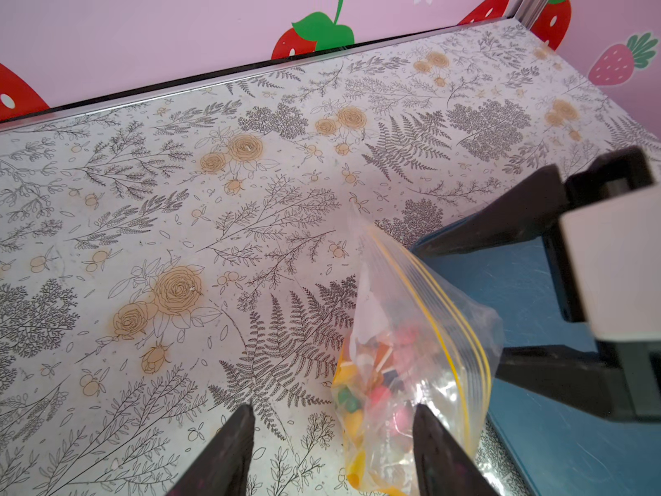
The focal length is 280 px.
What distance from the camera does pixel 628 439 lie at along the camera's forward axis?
0.227m

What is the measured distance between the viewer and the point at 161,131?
0.328 metres

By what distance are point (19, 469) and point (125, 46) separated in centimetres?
36.0

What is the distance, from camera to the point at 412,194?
1.068 feet

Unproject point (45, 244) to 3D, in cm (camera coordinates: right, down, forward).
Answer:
(-25.8, -0.3, 25.7)

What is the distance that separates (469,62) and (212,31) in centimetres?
38.9

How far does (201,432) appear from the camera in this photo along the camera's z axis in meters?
0.207

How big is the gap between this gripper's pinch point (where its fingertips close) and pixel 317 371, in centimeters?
14.6

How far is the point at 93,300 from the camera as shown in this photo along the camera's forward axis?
0.240 m

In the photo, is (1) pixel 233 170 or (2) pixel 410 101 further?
(2) pixel 410 101

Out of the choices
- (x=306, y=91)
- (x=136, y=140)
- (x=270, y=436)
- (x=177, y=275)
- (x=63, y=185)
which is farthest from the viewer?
(x=306, y=91)

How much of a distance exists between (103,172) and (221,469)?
33.4 centimetres

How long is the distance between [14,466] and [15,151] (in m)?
0.281

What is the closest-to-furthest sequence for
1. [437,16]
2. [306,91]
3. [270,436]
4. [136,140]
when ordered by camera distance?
1. [270,436]
2. [136,140]
3. [306,91]
4. [437,16]

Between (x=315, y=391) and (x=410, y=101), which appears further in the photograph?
(x=410, y=101)

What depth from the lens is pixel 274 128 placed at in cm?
34.8

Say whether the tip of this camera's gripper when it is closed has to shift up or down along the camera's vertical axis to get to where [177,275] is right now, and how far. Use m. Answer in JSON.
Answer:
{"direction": "up", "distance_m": 0.029}

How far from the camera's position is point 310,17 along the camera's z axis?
1.301 ft

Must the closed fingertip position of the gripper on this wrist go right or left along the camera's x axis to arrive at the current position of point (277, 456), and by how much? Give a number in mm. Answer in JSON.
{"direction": "left", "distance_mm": 42}

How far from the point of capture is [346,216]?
0.992ft

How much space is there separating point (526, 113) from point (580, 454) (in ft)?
1.344

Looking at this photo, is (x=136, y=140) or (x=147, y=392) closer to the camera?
(x=147, y=392)

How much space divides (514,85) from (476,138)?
0.154 metres

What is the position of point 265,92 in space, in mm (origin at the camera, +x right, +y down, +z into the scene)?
(-85, -192, 375)

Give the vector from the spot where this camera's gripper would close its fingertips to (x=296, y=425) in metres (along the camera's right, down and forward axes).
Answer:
(-0.029, 0.077, 0.120)

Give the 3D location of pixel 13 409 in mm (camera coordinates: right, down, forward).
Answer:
(-230, 110, 202)

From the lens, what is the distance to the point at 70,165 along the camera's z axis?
0.297 meters
